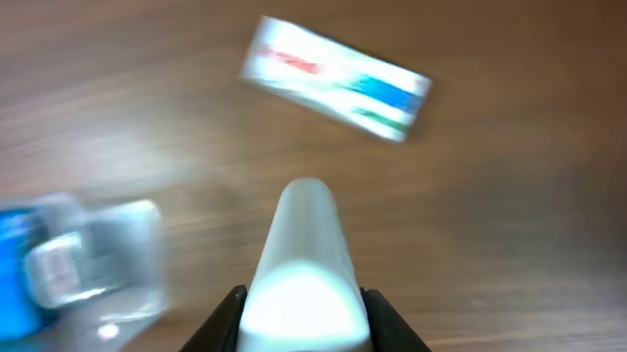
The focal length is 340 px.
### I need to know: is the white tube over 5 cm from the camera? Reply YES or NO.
YES

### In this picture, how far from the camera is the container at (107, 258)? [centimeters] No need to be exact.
32

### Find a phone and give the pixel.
not in this picture

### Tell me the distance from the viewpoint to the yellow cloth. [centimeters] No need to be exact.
not found

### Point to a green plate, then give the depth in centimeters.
not in frame

